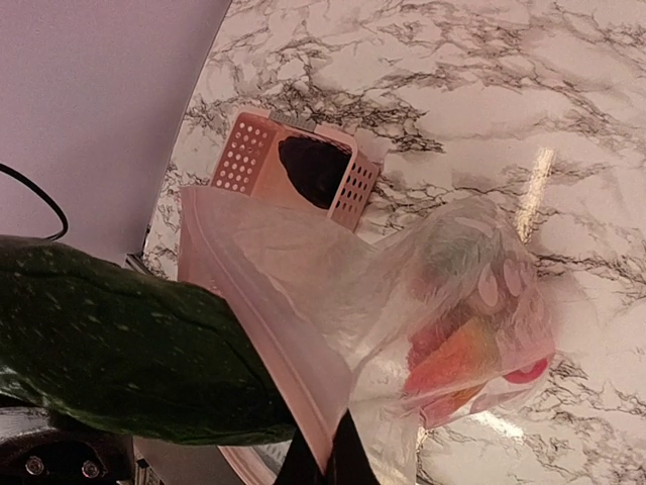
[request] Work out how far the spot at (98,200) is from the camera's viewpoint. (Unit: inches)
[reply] 25.9in.
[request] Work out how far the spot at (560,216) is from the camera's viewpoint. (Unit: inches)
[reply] 12.0in.
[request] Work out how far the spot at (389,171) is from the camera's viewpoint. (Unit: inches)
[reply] 16.6in.
